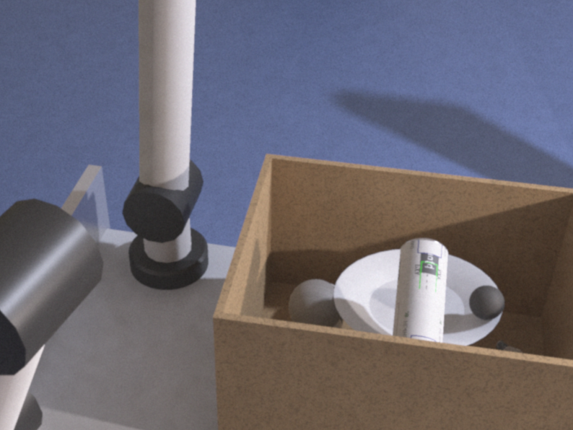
### What's the z-distance of the can seen at column 421, row 290 from the camera, in cm? Answer in a sentence.
The can seen at column 421, row 290 has a depth from the camera of 95.8 centimetres.

### What is the depth value of the ball seen at column 486, row 302, in cm? Answer in a sentence.
The camera depth at the ball seen at column 486, row 302 is 100.3 centimetres.

### Which is farther out, point column 298, row 356 or point column 564, row 247? Answer in a sentence.
In terms of distance to the camera, between point column 298, row 356 and point column 564, row 247 the larger belongs to point column 564, row 247.

### how about point column 431, row 237, is it farther than 53 centimetres from the camera
(Y/N)
Y

### is point column 37, row 407 closer than 70 centimetres to the camera
(Y/N)
N

